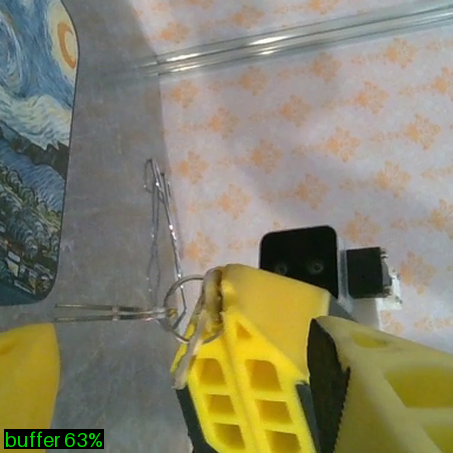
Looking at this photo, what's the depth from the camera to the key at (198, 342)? The key at (198, 342) sits about 14 cm away.
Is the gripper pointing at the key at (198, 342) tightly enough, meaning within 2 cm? no
